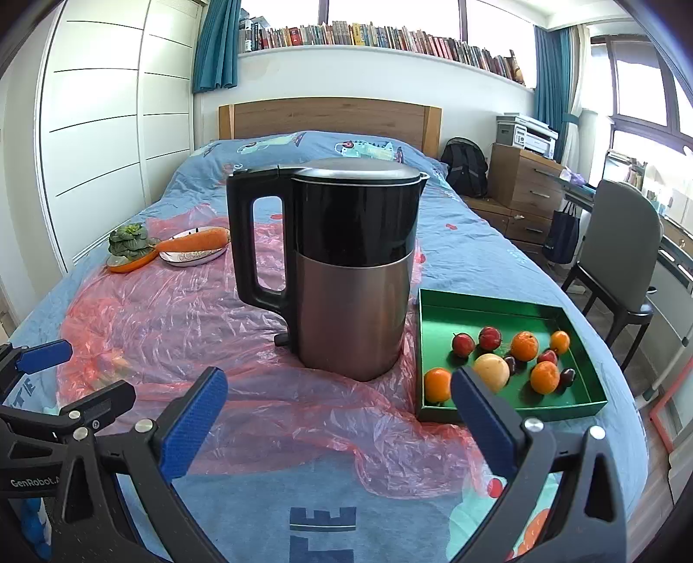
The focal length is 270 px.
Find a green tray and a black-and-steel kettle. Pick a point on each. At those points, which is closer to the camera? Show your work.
Green tray: pixel (446, 313), depth ≈ 41.0 cm
Black-and-steel kettle: pixel (350, 211), depth ≈ 20.6 cm
Depths: 20.6 < 41.0
Answer: black-and-steel kettle
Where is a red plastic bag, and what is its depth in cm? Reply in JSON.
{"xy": [150, 327], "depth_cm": 35.5}
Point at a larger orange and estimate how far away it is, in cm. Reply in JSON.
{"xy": [525, 344], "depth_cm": 30.1}
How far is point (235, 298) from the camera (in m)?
0.418
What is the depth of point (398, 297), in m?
0.270
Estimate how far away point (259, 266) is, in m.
0.495
